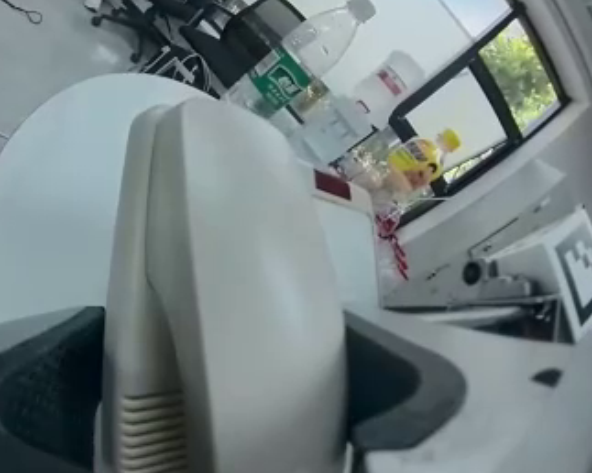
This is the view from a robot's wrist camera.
(1) Depth check: which is nearer the camera, the surface at (409, 107) or the surface at (349, 129)? Answer in JSON.
Solution: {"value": "surface at (349, 129)"}
(2) Depth check: which is nearer the camera, the surface at (378, 43) or the surface at (87, 17)? Answer in JSON.
Solution: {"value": "surface at (87, 17)"}
(3) Depth check: which is nearer the camera, the surface at (299, 48) or the surface at (327, 0)? Answer in JSON.
Solution: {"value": "surface at (299, 48)"}
(4) For this image, determine the depth of the surface at (338, 4). Use m. A rough figure will do. Answer in JSON.
Solution: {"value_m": 1.8}
(5) Determine the distance from the surface at (87, 17) to the surface at (327, 0). Use m. A rough figure will do. Answer in JSON.
Solution: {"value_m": 1.8}
